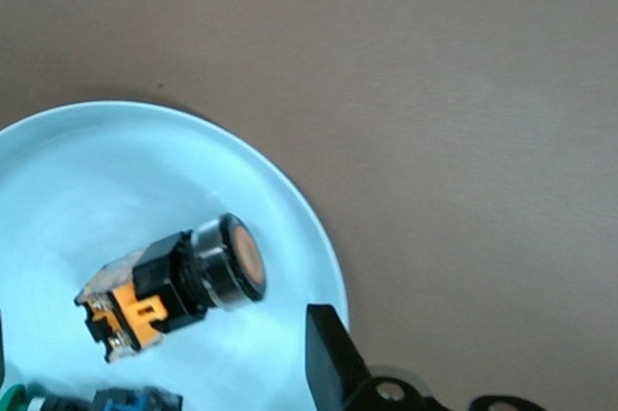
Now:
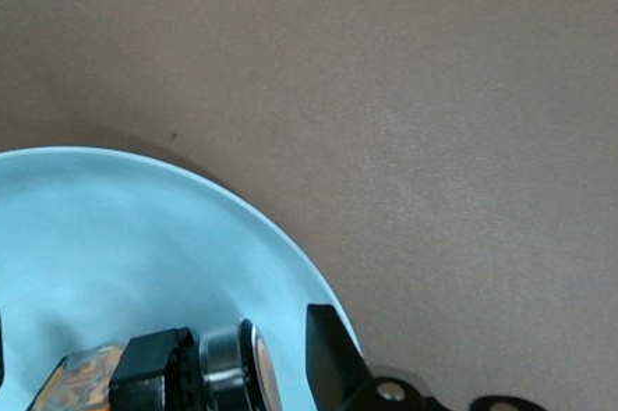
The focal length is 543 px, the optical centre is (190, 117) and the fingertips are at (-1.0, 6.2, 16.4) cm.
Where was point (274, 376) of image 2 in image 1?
[257, 254]
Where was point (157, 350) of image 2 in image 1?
[167, 245]
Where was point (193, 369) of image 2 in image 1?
[189, 253]
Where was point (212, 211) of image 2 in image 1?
[198, 138]
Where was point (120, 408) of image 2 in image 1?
[141, 284]
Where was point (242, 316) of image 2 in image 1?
[226, 212]
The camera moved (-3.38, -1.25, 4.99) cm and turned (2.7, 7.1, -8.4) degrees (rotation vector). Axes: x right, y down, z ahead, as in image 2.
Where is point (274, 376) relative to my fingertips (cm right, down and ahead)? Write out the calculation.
Match in image 1: (257, 254)
Lens distortion: small
Without the rotation = (257, 254) rotated by (-2.7, -7.1, 8.4) degrees = (167, 284)
Shift in x = 167 - 274 = -107 px
Pixels from centre = 167 - 190 = -23 px
Depth = (focal length · move right - pixels from centre · move ahead) / shift = (543 · (-3.38) - (-23) · 4.99) / (-107) = (-1835.34 - (-114.77)) / (-107) = -1720.57 / (-107) = 16.1 cm
Right of the camera = (x - centre x) · depth / focal length = (274 - 190) · 16.1 / 543 = 2.5 cm
Down from the camera = (y - centre y) · depth / focal length = (376 - 117) · 16.1 / 543 = 7.7 cm
From the fingertips = (right, down, depth) - fingertips = (2.5, 7.7, 16.1) - (-1.0, 6.2, 16.4) = (3.5, 1.5, -0.3) cm
Between the fingers? maybe
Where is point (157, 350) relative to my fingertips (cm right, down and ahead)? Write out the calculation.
Match in image 1: (167, 245)
Lens distortion: small
Without the rotation = (167, 245) rotated by (-2.7, -7.1, 8.4) degrees = (77, 265)
Shift in y = 265 - 350 = -85 px
Pixels from centre = 265 - 117 = 148 px
Depth = (focal length · move down - pixels from centre · move ahead) / shift = (543 · (-1.25) - 148 · 4.99) / (-85) = (-678.75 - 738.52) / (-85) = -1417.27 / (-85) = 16.7 cm
Right of the camera = (x - centre x) · depth / focal length = (157 - 190) · 16.7 / 543 = -1.0 cm
Down from the camera = (y - centre y) · depth / focal length = (350 - 117) · 16.7 / 543 = 7.2 cm
From the fingertips = (right, down, depth) - fingertips = (-1.0, 7.2, 16.7) - (-1.0, 6.2, 16.4) = (0.0, 1.0, 0.3) cm
Between the fingers? maybe
